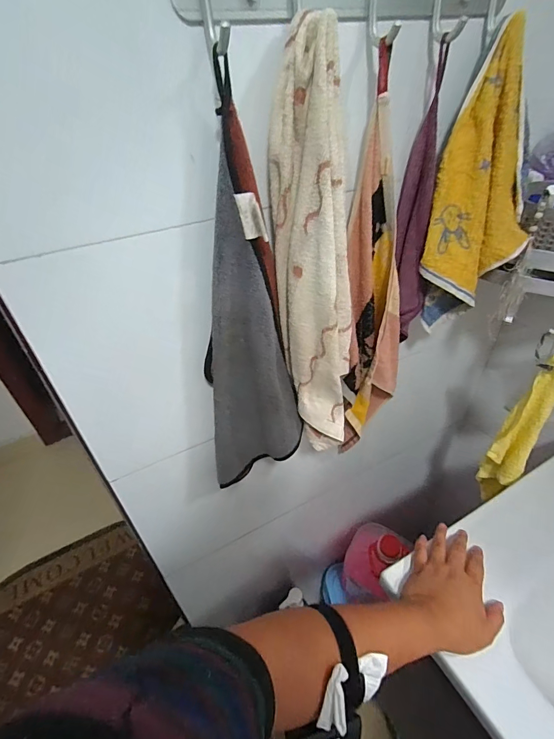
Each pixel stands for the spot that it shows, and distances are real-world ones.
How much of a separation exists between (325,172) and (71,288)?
0.263m

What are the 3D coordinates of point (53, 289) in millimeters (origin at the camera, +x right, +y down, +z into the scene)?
(-211, -75, 342)

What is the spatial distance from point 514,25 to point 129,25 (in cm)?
38.1

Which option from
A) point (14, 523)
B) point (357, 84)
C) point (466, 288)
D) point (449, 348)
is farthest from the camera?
point (14, 523)

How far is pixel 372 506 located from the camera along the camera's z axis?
948mm

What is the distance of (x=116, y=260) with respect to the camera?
0.363 meters

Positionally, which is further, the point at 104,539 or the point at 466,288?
the point at 104,539

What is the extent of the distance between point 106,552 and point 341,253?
1453mm

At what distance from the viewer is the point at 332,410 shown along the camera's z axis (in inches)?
18.72

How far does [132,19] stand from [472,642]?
0.691m

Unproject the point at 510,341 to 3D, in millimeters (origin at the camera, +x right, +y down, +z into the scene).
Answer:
(521, -62, 812)

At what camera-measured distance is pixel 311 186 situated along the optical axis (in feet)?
1.104

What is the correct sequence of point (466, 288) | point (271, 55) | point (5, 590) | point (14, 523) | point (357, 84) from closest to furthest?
1. point (271, 55)
2. point (357, 84)
3. point (466, 288)
4. point (5, 590)
5. point (14, 523)

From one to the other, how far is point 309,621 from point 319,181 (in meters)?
0.410

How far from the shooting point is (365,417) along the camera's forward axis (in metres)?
0.622

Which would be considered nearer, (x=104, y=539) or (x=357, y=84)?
(x=357, y=84)

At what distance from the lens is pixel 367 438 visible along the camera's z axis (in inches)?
31.63

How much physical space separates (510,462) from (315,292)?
20.00 inches

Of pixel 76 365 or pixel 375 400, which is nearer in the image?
pixel 76 365

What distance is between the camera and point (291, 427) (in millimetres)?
479

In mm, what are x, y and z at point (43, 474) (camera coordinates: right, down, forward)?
(-1164, 522, 1812)

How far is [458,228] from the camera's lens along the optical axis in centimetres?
46.2

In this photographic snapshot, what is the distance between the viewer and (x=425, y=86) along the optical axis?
0.404 meters
